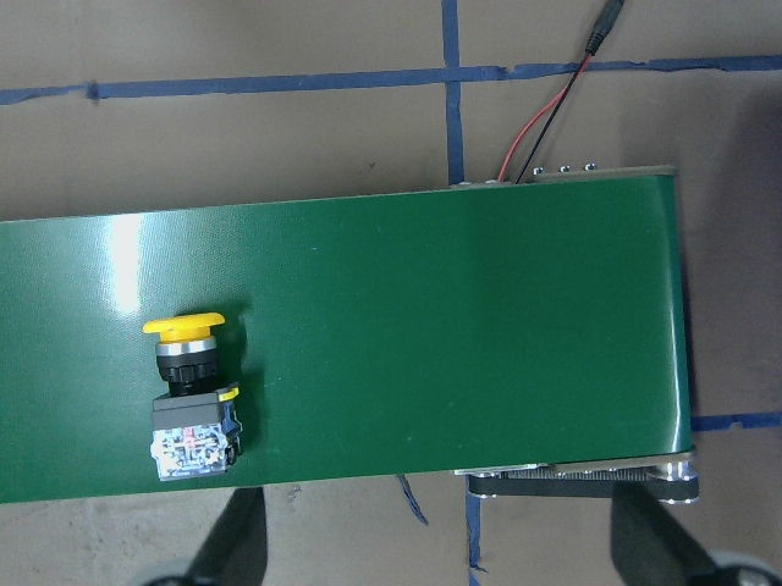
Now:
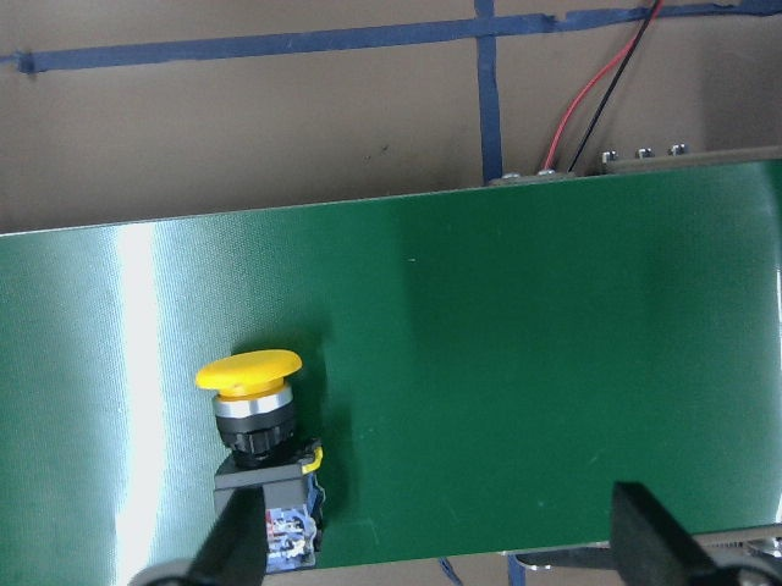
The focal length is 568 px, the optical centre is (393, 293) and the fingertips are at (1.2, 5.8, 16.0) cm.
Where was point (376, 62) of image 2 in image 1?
[367, 99]
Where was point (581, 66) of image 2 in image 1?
[526, 106]
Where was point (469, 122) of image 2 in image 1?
[439, 146]
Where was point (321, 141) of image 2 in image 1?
[321, 158]
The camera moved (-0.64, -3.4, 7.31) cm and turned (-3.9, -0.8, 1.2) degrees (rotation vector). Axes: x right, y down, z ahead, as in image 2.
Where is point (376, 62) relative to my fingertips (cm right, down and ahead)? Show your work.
Same point in image 1: (367, 99)
Lens distortion: small
Without the rotation = (367, 99) rotated by (3.9, 0.8, -1.2) degrees = (370, 55)
Parallax in y = 55 - 62 = -7 px, too small to triangulate
Depth ≈ 29.1 cm
Right of the camera = (x - centre x) × depth / focal length = (376 - 393) × 29.1 / 568 = -0.9 cm
Down from the camera = (y - centre y) × depth / focal length = (62 - 293) × 29.1 / 568 = -11.8 cm
From the fingertips = (right, down, depth) - fingertips = (-0.9, -11.8, 29.1) - (1.2, 5.8, 16.0) = (-2.1, -17.6, 13.1) cm
If I closed now, would that point be between the fingertips? no
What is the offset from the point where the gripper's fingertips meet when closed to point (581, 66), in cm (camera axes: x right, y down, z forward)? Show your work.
Same point in image 1: (526, 106)
Lens distortion: small
Without the rotation = (526, 106) rotated by (3.9, 0.8, -1.2) degrees = (533, 58)
Parallax in x = 533 - 581 = -48 px
Pixels from centre = 533 - 393 = 140 px
Depth = (focal length × move right - pixels from centre × move ahead) / parallax = (568 × (-0.64) - 140 × 7.31) / (-48) = (-363.52 - 1023.4) / (-48) = -1386.92 / (-48) = 28.9 cm
Right of the camera = (x - centre x) × depth / focal length = (581 - 393) × 28.9 / 568 = 9.6 cm
Down from the camera = (y - centre y) × depth / focal length = (66 - 293) × 28.9 / 568 = -11.5 cm
From the fingertips = (right, down, depth) - fingertips = (9.6, -11.5, 28.9) - (1.2, 5.8, 16.0) = (8.4, -17.3, 12.9) cm
If I closed now, would that point be between the fingertips? no
